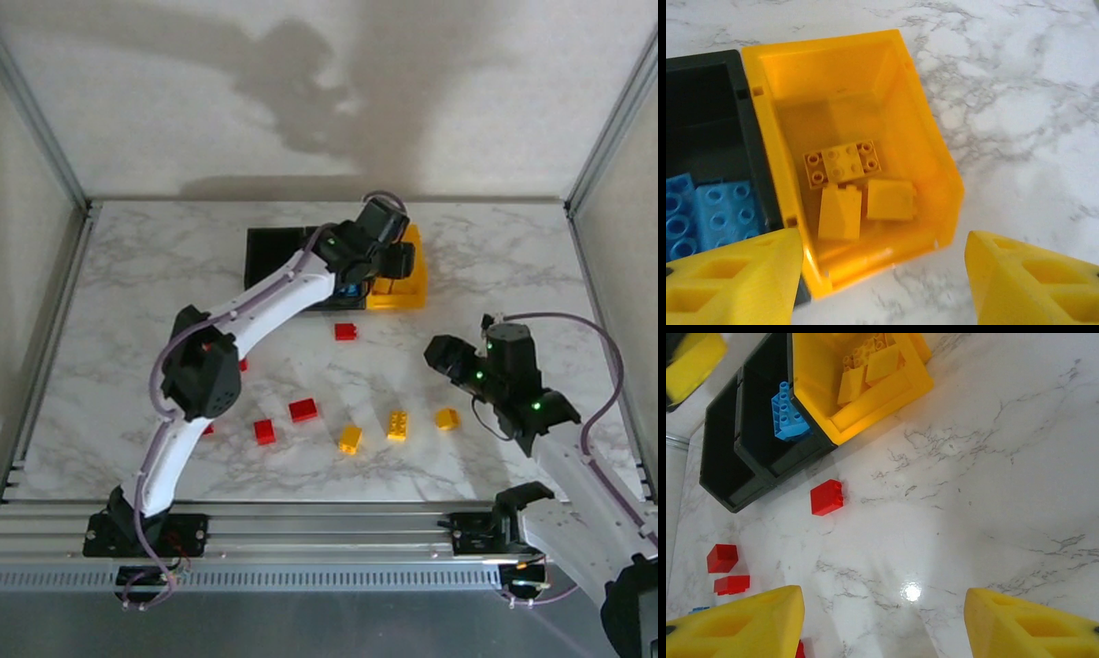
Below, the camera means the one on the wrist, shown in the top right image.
What is the depth gap between the gripper fingertips and the black bin located at (706, 95), along the approach direction only? Answer in cm.
About 12.4 cm
Sideways adjustment for the yellow bin located at (937, 169)? Answer in cm.
Right: 3.9 cm
Moving forward 20 cm along where it's aimed, does the hand stay short of the yellow bin located at (937, 169)? Reply YES or NO.
NO
how much to nudge the hand left or right for the black bin located at (706, 95)
Answer in cm.
Left: 13.4 cm
Up or down, going by the wrist camera, to point the end effector at the black bin located at (706, 95)?
Up
